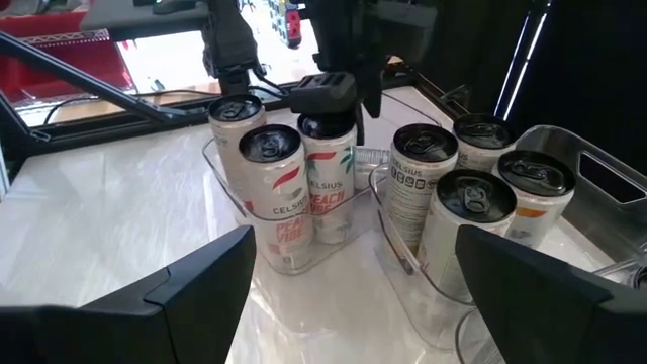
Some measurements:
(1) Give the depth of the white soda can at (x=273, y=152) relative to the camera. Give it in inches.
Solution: I'd say 10.7 inches.
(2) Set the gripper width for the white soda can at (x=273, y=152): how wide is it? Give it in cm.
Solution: About 5.7 centimeters.
